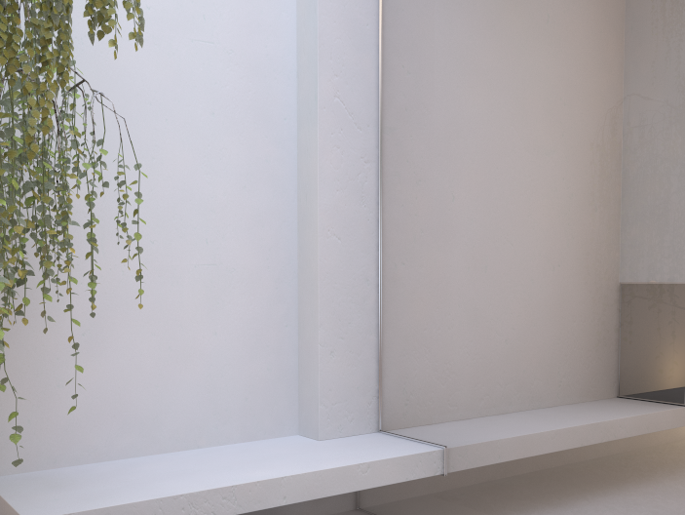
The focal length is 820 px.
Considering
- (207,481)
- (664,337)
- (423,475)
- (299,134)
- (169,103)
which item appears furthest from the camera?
(299,134)

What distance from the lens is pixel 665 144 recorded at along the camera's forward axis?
7.57ft

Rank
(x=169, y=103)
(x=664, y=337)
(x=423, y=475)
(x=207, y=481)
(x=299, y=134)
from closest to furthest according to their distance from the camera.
(x=664, y=337) → (x=207, y=481) → (x=423, y=475) → (x=169, y=103) → (x=299, y=134)

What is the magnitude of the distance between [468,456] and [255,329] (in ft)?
3.55

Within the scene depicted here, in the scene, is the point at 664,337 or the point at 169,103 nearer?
the point at 664,337

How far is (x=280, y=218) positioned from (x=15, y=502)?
1.49 metres

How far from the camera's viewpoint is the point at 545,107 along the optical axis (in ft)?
9.09

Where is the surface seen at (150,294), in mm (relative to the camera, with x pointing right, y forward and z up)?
(-715, 3402, -149)

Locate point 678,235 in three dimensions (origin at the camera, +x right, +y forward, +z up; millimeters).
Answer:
(957, 2249, 73)

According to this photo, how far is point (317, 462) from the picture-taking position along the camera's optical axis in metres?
3.08

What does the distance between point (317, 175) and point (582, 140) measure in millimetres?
1282

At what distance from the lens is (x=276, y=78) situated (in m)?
3.68

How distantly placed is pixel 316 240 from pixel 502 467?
4.14ft

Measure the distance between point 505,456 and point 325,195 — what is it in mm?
1354

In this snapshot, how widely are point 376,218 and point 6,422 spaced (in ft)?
5.17

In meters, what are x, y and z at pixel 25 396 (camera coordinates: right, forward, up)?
(-1.08, 3.19, -0.50)

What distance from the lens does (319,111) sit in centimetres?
356

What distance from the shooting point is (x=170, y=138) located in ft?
11.4

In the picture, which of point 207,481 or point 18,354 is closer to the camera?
point 207,481

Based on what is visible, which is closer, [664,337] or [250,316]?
[664,337]

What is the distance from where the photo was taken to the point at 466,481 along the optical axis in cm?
309

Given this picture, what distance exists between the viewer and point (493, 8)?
119 inches

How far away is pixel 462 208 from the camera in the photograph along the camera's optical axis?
3.16 meters
